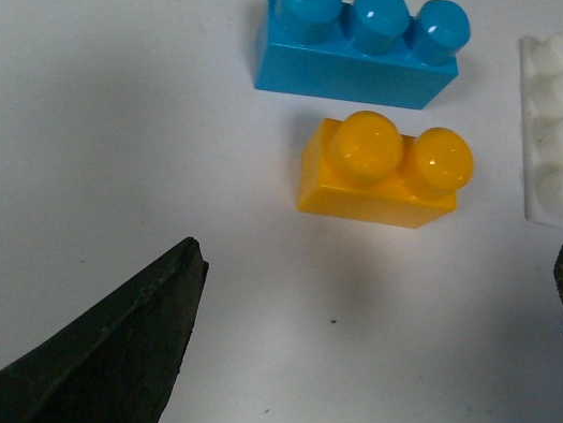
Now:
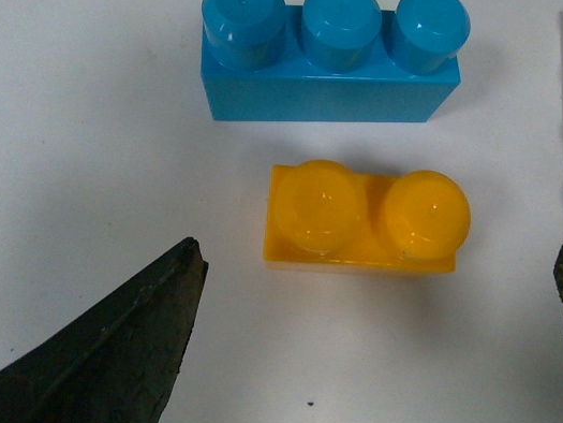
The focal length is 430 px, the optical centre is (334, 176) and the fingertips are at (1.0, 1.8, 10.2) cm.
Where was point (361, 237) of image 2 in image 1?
[391, 177]
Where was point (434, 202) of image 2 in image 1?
[451, 147]
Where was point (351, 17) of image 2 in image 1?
[389, 12]
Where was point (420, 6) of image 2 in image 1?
[438, 12]
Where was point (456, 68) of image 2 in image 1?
[455, 64]
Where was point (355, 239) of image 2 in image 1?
[387, 178]
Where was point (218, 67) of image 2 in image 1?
[281, 38]
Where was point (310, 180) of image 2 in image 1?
[365, 123]
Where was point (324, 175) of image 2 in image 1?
[375, 121]
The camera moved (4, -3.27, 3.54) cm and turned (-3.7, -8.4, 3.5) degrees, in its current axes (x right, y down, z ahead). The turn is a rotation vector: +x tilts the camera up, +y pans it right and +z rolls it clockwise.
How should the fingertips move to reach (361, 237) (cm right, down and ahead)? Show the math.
Same point in image 1: (391, 177)
Lens distortion: small
Corrected for the turn = (391, 177) rotated by (3.7, 8.4, -3.5) degrees = (456, 143)
Parallax in x = 456 − 361 = 95 px
Pixels from centre = 456 − 334 = 122 px
Depth = (focal length × move right − pixels from centre × move ahead) ÷ parallax = (430 × 4 − 122 × 3.54) ÷ 95 = (1720 − 431.88) ÷ 95 = 1288.12 ÷ 95 = 13.6 cm
Right of the camera = (x − centre x) × depth ÷ focal length = (361 − 334) × 13.6 ÷ 430 = 0.9 cm
Down from the camera = (y − centre y) × depth ÷ focal length = (237 − 176) × 13.6 ÷ 430 = 1.9 cm
Offset = (right, down, depth) − fingertips = (0.9, 1.9, 13.6) − (1.0, 1.8, 10.2) = (-0.1, 0.1, 3.4) cm
Between the fingers? no
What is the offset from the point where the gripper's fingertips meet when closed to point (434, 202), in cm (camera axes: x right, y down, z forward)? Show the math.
Same point in image 1: (451, 147)
Lens distortion: small
Corrected for the turn = (451, 147) rotated by (3.7, 8.4, -3.5) degrees = (520, 107)
Parallax in y = 107 − 202 = -95 px
Pixels from centre = 107 − 176 = -69 px
Depth = (focal length × move down − pixels from centre × move ahead) ÷ parallax = (430 × (-3.27) − (-69) × 3.54) ÷ (-95) = (-1406.1 − (-244.26)) ÷ (-95) = -1161.84 ÷ (-95) = 12.2 cm
Right of the camera = (x − centre x) × depth ÷ focal length = (434 − 334) × 12.2 ÷ 430 = 2.8 cm
Down from the camera = (y − centre y) × depth ÷ focal length = (202 − 176) × 12.2 ÷ 430 = 0.7 cm
Offset = (right, down, depth) − fingertips = (2.8, 0.7, 12.2) − (1.0, 1.8, 10.2) = (1.8, -1.1, 2.0) cm
Between the fingers? no
